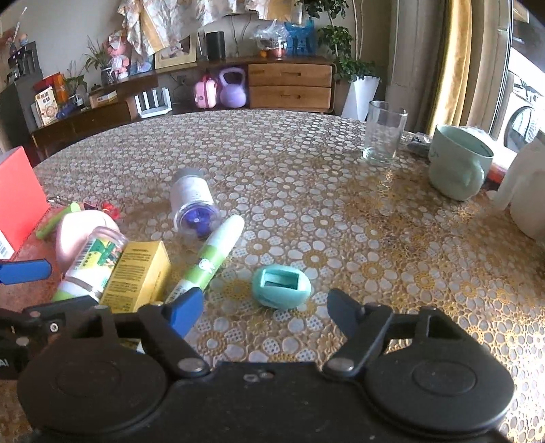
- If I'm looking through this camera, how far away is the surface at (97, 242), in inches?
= 6.4
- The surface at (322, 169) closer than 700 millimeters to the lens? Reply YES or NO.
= YES.
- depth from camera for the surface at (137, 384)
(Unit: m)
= 0.045
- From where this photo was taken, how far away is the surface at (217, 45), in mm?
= 1342
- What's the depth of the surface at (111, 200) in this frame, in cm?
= 27.5
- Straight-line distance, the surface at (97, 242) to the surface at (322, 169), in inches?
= 10.1
